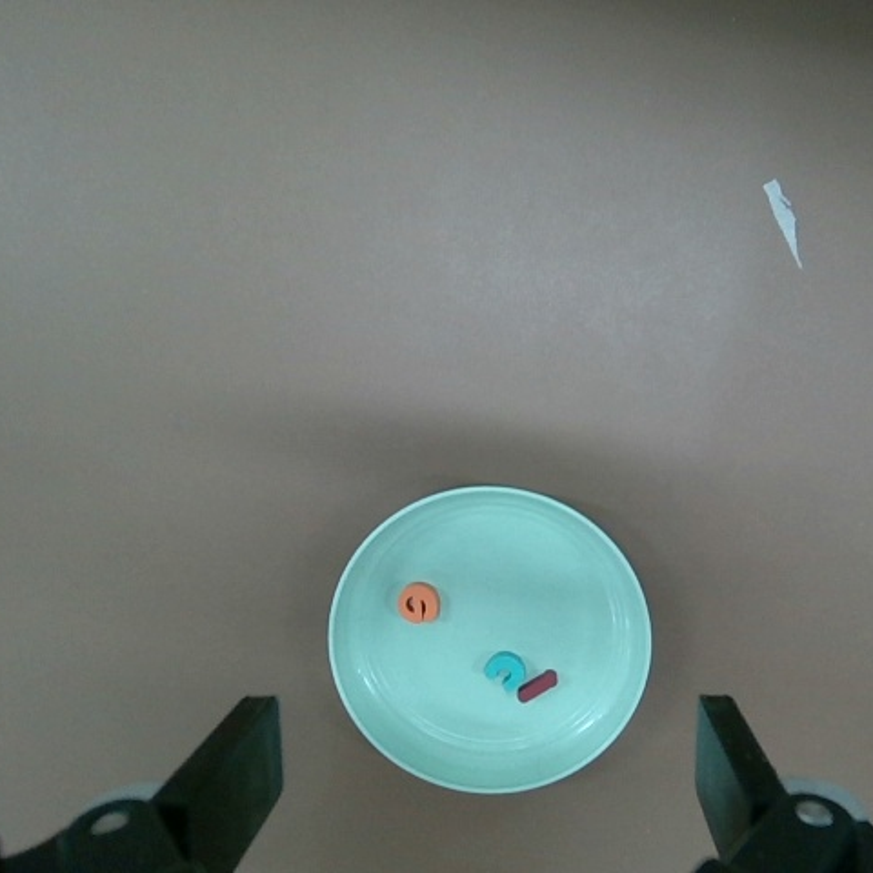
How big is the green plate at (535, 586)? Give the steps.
Actual span ≈ 19.6 cm
Edge pixels: (330, 640), (650, 640)
Apparent span = 650 - 330 = 320 px
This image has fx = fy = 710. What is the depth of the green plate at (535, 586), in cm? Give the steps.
Distance = focal length · actual span / apparent span = 710 · 19.6 / 320 = 43.5 cm
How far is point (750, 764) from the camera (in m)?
0.12
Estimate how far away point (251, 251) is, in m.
0.43
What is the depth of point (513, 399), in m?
0.44
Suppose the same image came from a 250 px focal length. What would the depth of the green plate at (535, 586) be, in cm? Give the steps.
Distance = focal length · actual span / apparent span = 250 · 19.6 / 320 = 15.3 cm
